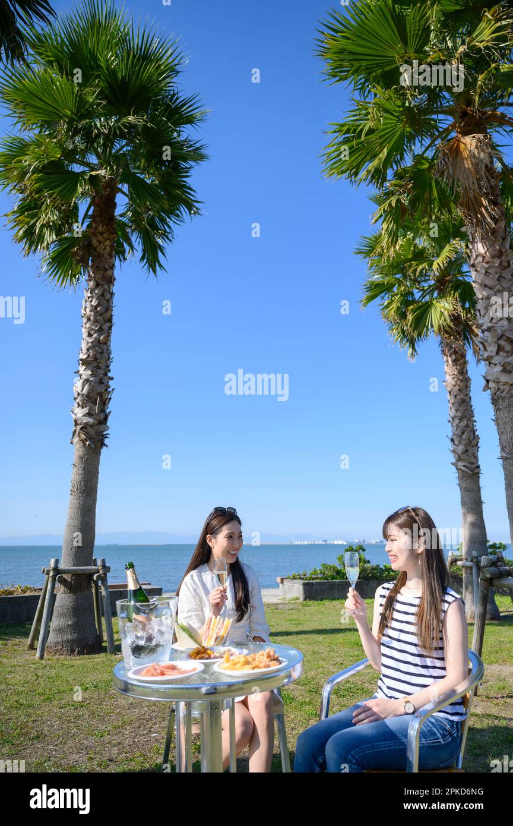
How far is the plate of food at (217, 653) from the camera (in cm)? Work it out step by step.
Edges: (185, 654), (247, 652)
True size: about 29.4 cm
Apparent size = sqrt((247 - 185)^2 + (654 - 652)^2) = 62 px
Focal length: about 590 px
Depth = focal length * true size / apparent size = 590 * 29.4 / 62 = 279.8 cm
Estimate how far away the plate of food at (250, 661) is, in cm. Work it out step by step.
Edges: (215, 668), (284, 660)
True size: about 29.8 cm
Apparent size = sqrt((284 - 215)^2 + (668 - 660)^2) = 69 px
Depth = focal length * true size / apparent size = 590 * 29.8 / 69 = 254.8 cm
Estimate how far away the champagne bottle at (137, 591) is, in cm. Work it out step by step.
Edges: (127, 562), (131, 620)
True size: about 27.8 cm
Apparent size = sqrt((131 - 127)^2 + (620 - 562)^2) = 58 px
Depth = focal length * true size / apparent size = 590 * 27.8 / 58 = 282.8 cm
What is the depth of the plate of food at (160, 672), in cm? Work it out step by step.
Edges: (126, 675), (203, 668)
True size: about 31.7 cm
Apparent size = sqrt((203 - 126)^2 + (675 - 668)^2) = 77 px
Depth = focal length * true size / apparent size = 590 * 31.7 / 77 = 242.9 cm
